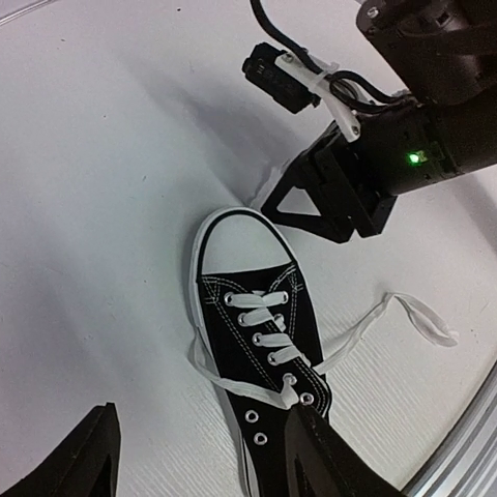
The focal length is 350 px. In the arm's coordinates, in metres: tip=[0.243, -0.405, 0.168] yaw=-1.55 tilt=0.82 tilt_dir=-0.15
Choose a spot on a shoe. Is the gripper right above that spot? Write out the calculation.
Shoe: at (254, 318)
Going straight down, the gripper lands at: (170, 389)
Offset right in the picture ≈ 0.051 m
Offset up in the picture ≈ 0.049 m
Picture right, in the arm's axes = (cos(yaw), sin(yaw)) = (cos(-1.55), sin(-1.55)) = (0.021, -1.000)
Picture up, in the arm's axes = (-sin(yaw), cos(yaw)) = (1.000, 0.021)
Move = offset right × picture right + offset up × picture up = 0.051 × (0.021, -1.000) + 0.049 × (1.000, 0.021) = (0.050, -0.050) m
Goal = tip + move = (0.243, -0.405) + (0.050, -0.050) = (0.293, -0.455) m
Distance to move = √(0.050² + (-0.050)²) = 0.071 m
Lined up (within 0.02 m)? 0.071 ≥ 0.02, so no
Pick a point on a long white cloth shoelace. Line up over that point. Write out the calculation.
Long white cloth shoelace: at (434, 328)
Going straight down, the gripper lands at: (170, 389)
Offset right in the picture ≈ 0.253 m
Offset up in the picture ≈ 0.038 m
Picture right, in the arm's axes = (cos(yaw), sin(yaw)) = (cos(-1.55), sin(-1.55)) = (0.021, -1.000)
Picture up, in the arm's axes = (-sin(yaw), cos(yaw)) = (1.000, 0.021)
Move = offset right × picture right + offset up × picture up = 0.253 × (0.021, -1.000) + 0.038 × (1.000, 0.021) = (0.043, -0.252) m
Goal = tip + move = (0.243, -0.405) + (0.043, -0.252) = (0.286, -0.657) m
Distance to move = √(0.043² + (-0.252)²) = 0.256 m
Lined up before the move (within 0.02 m)? 0.256 ≥ 0.02, so no
